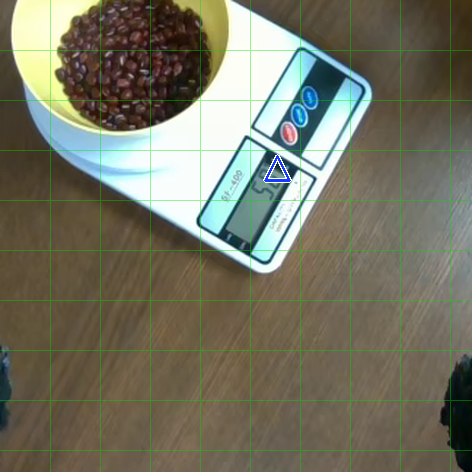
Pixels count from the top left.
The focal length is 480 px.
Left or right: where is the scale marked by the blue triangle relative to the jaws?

That's right.

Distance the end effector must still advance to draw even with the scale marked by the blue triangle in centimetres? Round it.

23 centimeters.

